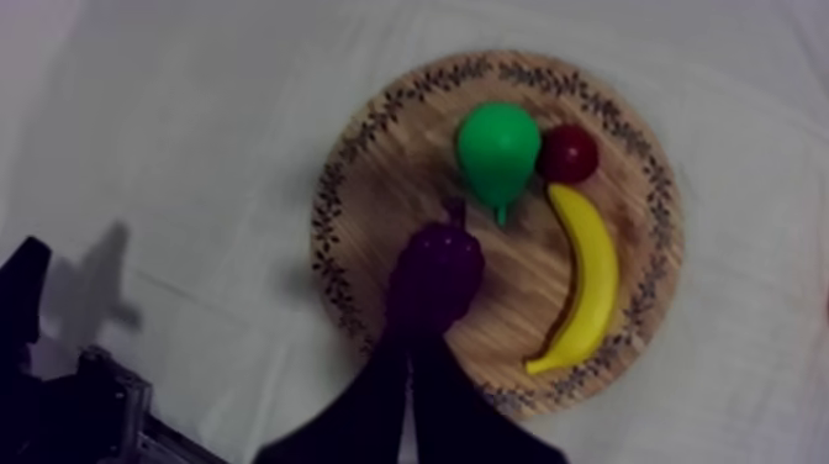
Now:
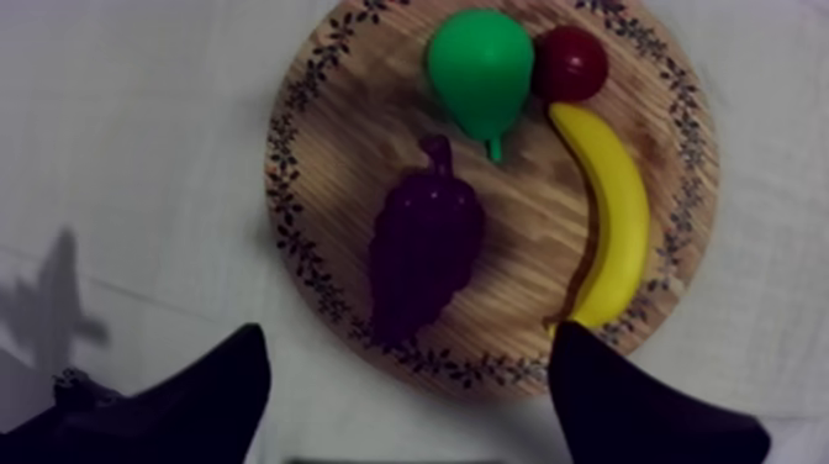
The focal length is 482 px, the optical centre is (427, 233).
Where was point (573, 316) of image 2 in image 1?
[546, 356]
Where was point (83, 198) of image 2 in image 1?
[143, 198]
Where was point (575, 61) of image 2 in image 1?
[572, 151]
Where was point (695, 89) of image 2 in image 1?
[670, 183]
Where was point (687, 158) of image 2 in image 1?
[657, 239]
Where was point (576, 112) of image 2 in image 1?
[569, 191]
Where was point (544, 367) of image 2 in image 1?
[519, 397]
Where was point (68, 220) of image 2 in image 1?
[124, 215]
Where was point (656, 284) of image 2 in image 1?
[621, 339]
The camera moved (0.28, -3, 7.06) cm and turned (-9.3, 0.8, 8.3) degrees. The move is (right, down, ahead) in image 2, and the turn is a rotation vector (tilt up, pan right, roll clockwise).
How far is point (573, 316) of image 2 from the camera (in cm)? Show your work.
Same point in image 1: (546, 356)
Lens distortion: small
With the camera's turn undone = (546, 356) rotated by (9.3, -0.8, -8.3) degrees = (547, 258)
Shift in y = 258 - 316 = -58 px
Pixels from centre = 258 - 233 = 25 px
Depth = (focal length * move down - pixels from centre * move ahead) / shift = (482 * (-3) - 25 * 7.06) / (-58) = (-1446 - 176.5) / (-58) = -1622.5 / (-58) = 28.0 cm
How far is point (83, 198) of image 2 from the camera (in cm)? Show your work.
Same point in image 1: (143, 198)
Lens distortion: too large to triangulate
Depth by eye: about 34.8 cm
